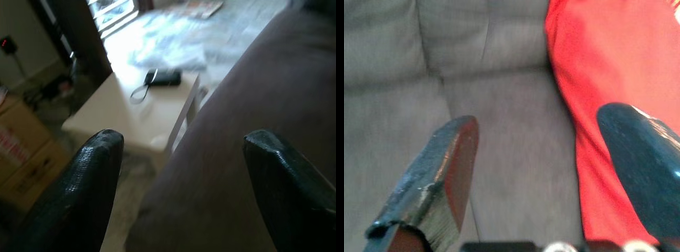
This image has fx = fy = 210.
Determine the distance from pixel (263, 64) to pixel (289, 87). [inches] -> 3.3
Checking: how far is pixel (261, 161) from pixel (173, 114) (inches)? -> 23.5
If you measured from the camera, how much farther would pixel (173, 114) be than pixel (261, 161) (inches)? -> 23.4
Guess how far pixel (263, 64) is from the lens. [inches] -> 15.2
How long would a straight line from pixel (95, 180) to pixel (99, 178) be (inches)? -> 0.1
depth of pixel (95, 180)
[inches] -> 2.6
